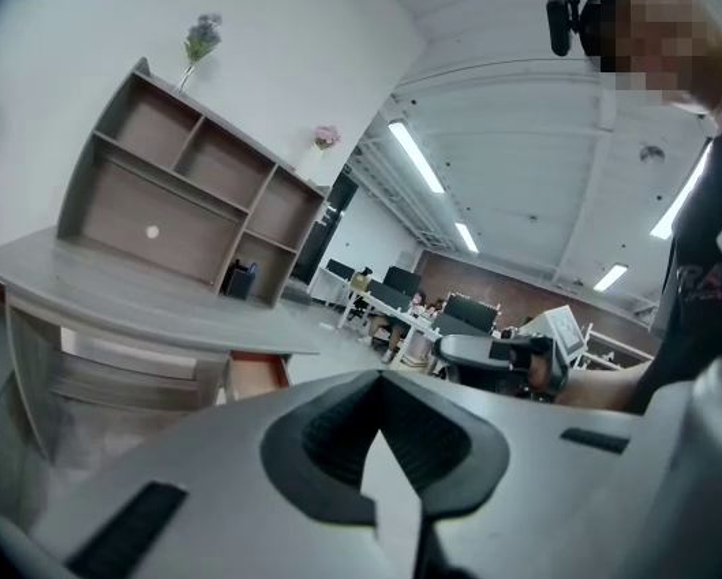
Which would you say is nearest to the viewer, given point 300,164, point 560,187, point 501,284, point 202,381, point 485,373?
point 485,373

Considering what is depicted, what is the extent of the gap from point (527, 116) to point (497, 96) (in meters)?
0.298

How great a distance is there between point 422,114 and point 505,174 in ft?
3.743

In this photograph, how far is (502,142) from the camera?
139.6cm

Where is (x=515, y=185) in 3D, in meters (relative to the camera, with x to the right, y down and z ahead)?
(1.791, -1.200, 1.840)

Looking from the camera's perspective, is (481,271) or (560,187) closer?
(560,187)

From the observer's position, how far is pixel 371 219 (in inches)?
164.18

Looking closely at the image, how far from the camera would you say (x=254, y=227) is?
0.719 m

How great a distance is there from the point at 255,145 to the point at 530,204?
293.0 cm

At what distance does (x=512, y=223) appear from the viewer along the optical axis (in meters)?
2.594

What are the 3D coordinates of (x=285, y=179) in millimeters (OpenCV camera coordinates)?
(-292, -414, 701)

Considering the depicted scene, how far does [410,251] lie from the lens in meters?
5.026

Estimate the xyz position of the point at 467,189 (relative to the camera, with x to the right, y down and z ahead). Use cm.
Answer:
(147.6, -139.1, 244.2)

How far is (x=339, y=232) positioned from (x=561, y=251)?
156.66 inches

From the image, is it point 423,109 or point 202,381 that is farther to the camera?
point 423,109

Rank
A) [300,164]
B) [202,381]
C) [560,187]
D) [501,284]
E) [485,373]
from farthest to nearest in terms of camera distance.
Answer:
[501,284] → [560,187] → [300,164] → [202,381] → [485,373]

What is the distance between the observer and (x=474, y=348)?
0.169m

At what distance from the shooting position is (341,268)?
3478 mm

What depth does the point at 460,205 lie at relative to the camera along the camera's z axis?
2950 mm

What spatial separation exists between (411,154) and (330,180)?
134.9 centimetres

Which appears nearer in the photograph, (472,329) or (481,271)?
(472,329)

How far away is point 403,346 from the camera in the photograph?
2.363 m

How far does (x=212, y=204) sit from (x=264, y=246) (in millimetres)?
251
